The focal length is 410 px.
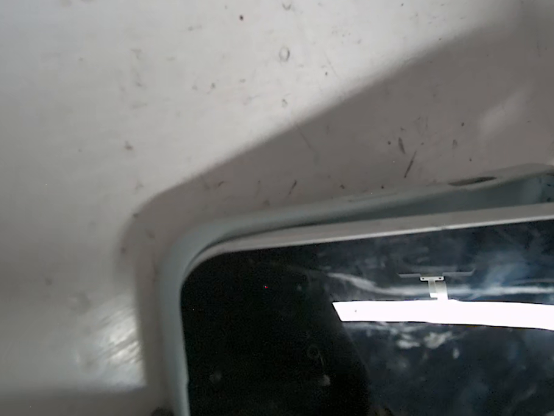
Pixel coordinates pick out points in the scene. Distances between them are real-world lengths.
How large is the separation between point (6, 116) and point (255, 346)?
6.3 cm

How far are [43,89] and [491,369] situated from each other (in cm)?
11.9

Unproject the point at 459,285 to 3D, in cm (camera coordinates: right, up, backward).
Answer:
(4.4, -1.7, -10.1)

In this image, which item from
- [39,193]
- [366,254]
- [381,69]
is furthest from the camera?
[381,69]

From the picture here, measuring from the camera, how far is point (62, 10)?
70 mm

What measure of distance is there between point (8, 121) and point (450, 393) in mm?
114

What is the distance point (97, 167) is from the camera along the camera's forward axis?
0.08 m

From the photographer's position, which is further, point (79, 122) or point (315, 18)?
point (315, 18)

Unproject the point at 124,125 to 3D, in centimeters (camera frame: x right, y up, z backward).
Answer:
(-3.0, 1.5, -8.0)

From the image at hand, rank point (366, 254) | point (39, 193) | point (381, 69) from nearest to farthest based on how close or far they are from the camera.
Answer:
point (39, 193), point (366, 254), point (381, 69)

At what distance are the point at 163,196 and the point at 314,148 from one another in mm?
45

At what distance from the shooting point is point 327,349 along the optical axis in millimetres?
96

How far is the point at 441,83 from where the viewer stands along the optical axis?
15.1cm

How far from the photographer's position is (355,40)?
0.12 metres

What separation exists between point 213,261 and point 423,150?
9.7 cm

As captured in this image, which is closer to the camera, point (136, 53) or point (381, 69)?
point (136, 53)

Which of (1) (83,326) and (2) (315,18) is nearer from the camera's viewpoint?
(1) (83,326)

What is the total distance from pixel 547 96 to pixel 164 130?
0.724 feet

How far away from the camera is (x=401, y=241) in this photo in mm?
95

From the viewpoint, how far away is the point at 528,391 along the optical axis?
115 millimetres

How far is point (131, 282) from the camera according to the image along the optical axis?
0.09m

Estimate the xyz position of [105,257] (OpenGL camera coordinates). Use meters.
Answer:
(-0.035, -0.009, -0.083)

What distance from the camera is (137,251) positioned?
8.7 centimetres
